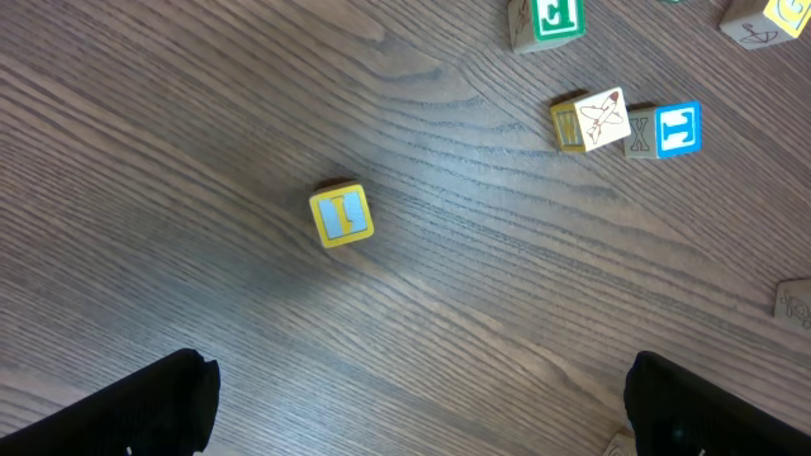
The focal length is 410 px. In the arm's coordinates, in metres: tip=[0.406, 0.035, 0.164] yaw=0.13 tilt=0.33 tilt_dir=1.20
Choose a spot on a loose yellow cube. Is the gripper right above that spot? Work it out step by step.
Loose yellow cube: pixel (341, 214)
Going straight down, the gripper lands at: (362, 238)
Error right in the image: about -0.013 m
Error up in the image: about 0.019 m
Image right, in the arm's axes = (cos(yaw), sin(yaw)) = (cos(0.13), sin(0.13)) = (0.992, 0.130)
Image up, in the arm's axes = (-sin(yaw), cos(yaw)) = (-0.130, 0.992)
Move = error right * image right + error up * image up = -0.013 * (0.992, 0.130) + 0.019 * (-0.130, 0.992) = (-0.015, 0.017) m
Target = tip + move = (0.406, 0.035) + (-0.015, 0.017) = (0.391, 0.052) m
Distance to move = sqrt((-0.015)^2 + 0.017^2) = 0.023 m
Lined up (within 0.02 m)? 0.023 >= 0.02, so no
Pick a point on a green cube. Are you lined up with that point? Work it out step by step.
Green cube: pixel (545, 19)
Going straight down, the gripper lands at: (362, 238)
Error right in the image: about 0.098 m
Error up in the image: about 0.125 m
Image right, in the arm's axes = (cos(yaw), sin(yaw)) = (cos(0.13), sin(0.13)) = (0.992, 0.130)
Image up, in the arm's axes = (-sin(yaw), cos(yaw)) = (-0.130, 0.992)
Move = error right * image right + error up * image up = 0.098 * (0.992, 0.130) + 0.125 * (-0.130, 0.992) = (0.081, 0.137) m
Target = tip + move = (0.406, 0.035) + (0.081, 0.137) = (0.487, 0.172) m
Distance to move = sqrt(0.081^2 + 0.137^2) = 0.159 m
Lined up (within 0.02 m)? 0.159 >= 0.02, so no
